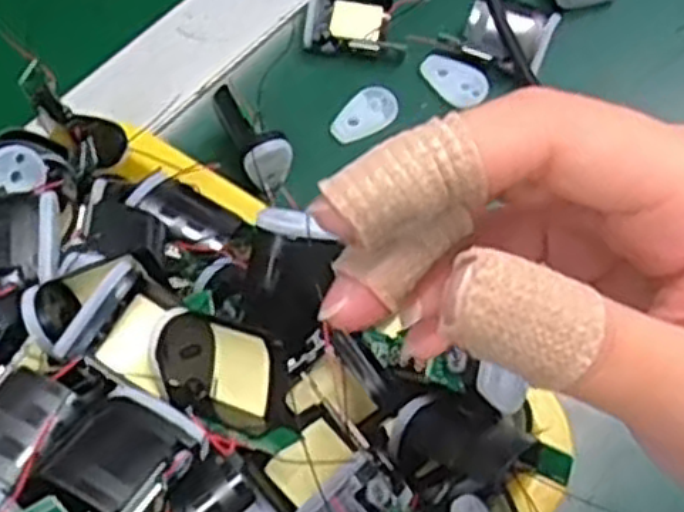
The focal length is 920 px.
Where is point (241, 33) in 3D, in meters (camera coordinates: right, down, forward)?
(-0.052, -0.114, 0.465)

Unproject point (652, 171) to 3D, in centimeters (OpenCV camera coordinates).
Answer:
(5.3, -1.5, 15.9)

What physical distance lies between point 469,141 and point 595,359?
0.136 feet

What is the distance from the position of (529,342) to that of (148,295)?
18.0cm

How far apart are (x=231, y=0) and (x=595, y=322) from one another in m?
0.36

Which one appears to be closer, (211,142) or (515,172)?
(515,172)

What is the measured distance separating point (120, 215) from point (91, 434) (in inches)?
4.33

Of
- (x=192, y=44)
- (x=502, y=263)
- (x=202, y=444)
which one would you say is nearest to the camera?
(x=502, y=263)

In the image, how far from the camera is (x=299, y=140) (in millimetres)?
441

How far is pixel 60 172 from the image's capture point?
349 millimetres

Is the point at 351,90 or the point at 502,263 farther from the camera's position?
the point at 351,90

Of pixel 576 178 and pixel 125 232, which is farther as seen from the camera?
pixel 125 232

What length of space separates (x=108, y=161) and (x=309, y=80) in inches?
4.31

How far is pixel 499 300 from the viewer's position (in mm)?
148

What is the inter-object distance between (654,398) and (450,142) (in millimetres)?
55

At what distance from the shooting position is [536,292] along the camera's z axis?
0.15 meters

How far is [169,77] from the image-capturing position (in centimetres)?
45.8

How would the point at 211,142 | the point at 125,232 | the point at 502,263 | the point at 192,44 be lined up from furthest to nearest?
the point at 192,44 → the point at 211,142 → the point at 125,232 → the point at 502,263

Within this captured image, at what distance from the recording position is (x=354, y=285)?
0.560ft

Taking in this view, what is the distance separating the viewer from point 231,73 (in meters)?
0.45

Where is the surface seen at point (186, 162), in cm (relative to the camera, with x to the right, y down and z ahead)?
(-6.7, -4.0, 39.5)

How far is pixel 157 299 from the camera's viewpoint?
1.000ft

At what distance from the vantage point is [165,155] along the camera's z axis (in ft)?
1.31
